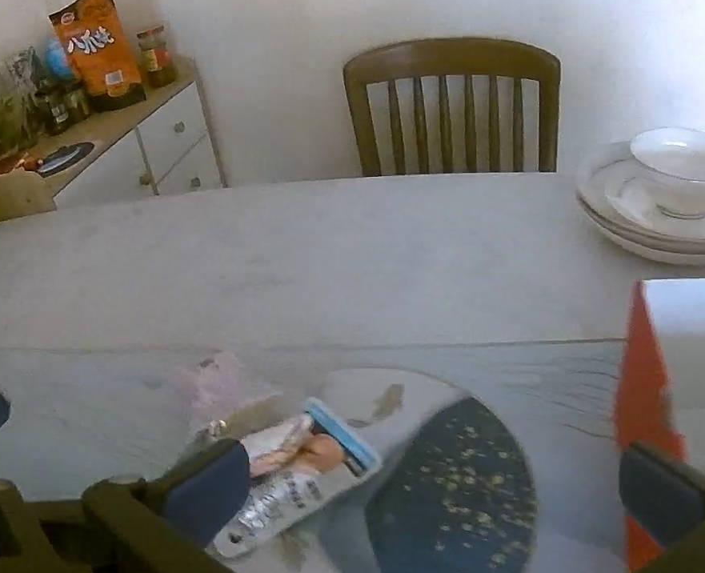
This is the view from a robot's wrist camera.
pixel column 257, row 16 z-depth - 1.23 m.
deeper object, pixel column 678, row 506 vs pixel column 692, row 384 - Pixel column 692, row 384.
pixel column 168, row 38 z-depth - 1.29 m.
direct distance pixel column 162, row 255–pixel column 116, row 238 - 0.11 m.
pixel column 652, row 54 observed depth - 1.10 m.
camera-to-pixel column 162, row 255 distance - 0.66 m.
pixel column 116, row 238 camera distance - 0.72 m.
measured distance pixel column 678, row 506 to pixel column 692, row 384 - 0.30 m.
